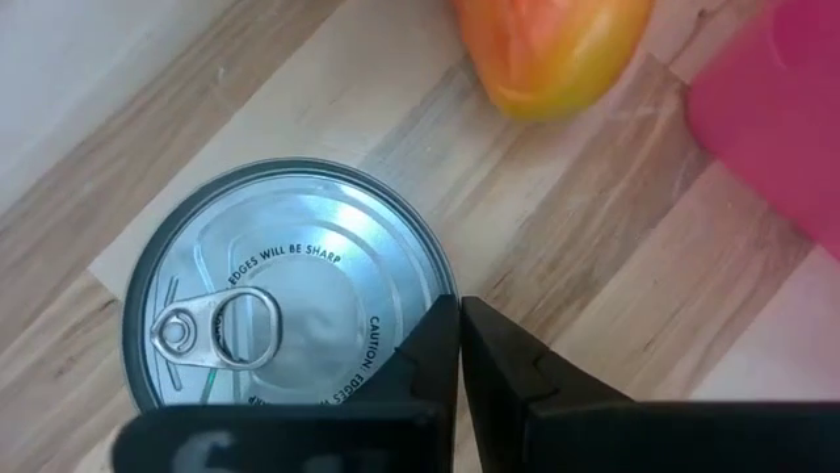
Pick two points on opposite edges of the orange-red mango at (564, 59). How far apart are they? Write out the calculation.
Real span ~ 3.9 cm
Opposite edges: (471, 59), (630, 59)
Span in the image = 630 - 471 = 159 px
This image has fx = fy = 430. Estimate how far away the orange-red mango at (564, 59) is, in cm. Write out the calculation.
Distance = focal length * real span / span in the image = 430 * 3.9 / 159 = 10.5 cm
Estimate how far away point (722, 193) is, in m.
0.14
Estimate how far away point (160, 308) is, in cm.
11.5
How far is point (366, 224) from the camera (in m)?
0.12
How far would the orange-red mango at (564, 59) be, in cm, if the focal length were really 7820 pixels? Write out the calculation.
Distance = focal length * real span / span in the image = 7820 * 3.9 / 159 = 191.8 cm
